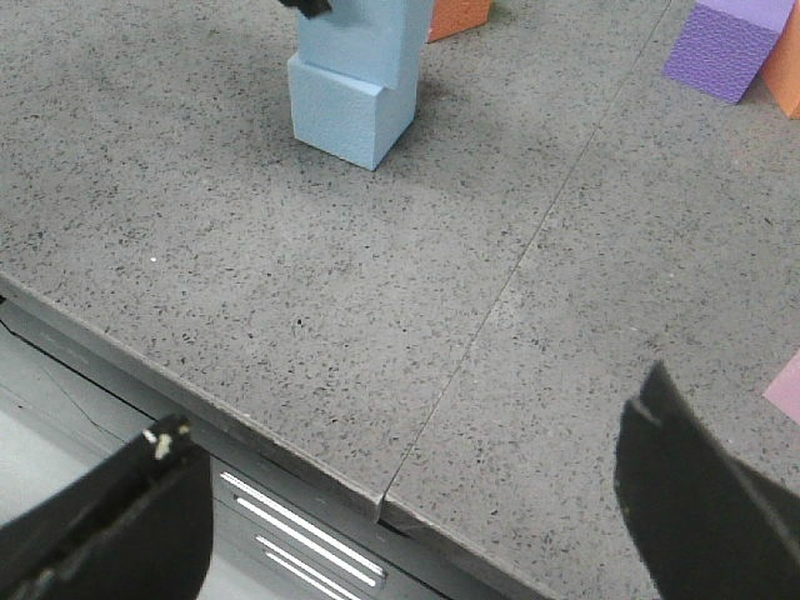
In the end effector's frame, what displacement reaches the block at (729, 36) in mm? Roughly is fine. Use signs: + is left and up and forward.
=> -224, +81, +365
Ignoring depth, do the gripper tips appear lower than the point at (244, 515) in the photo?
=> no
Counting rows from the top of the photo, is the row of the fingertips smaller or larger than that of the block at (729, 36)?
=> larger
